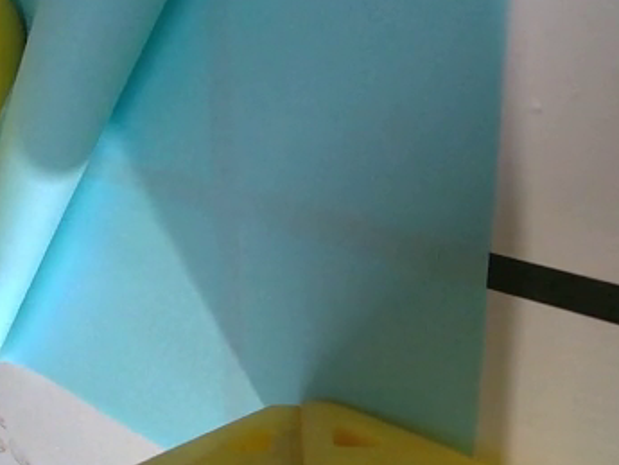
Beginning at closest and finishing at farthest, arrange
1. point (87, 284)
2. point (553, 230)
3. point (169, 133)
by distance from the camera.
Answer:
point (553, 230), point (169, 133), point (87, 284)

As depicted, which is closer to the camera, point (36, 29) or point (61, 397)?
point (36, 29)

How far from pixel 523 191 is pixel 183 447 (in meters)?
0.046

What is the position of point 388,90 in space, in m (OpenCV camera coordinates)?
(0.008, -0.015, 0.073)

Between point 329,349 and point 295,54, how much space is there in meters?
0.037

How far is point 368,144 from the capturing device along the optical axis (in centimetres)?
7.6

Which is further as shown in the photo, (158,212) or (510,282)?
(158,212)

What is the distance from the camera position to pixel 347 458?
7.7 centimetres

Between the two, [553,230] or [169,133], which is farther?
[169,133]

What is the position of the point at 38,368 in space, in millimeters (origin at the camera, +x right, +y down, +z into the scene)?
(-52, 26, 137)

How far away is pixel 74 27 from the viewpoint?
80 millimetres

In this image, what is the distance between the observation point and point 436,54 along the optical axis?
0.225ft

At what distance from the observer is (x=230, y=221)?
0.093 metres

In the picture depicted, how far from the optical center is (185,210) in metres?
0.097

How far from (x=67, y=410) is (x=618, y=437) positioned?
0.331 ft

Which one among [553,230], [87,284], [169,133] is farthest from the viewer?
[87,284]

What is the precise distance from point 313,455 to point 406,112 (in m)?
0.037

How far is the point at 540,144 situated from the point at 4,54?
0.253 feet

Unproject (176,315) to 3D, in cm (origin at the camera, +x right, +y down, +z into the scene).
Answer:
(-2.0, 1.2, 10.6)

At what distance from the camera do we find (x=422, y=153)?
73 millimetres

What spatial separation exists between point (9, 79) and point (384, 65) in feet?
0.200

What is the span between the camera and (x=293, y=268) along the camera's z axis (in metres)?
0.089

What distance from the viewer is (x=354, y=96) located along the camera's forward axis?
75 mm
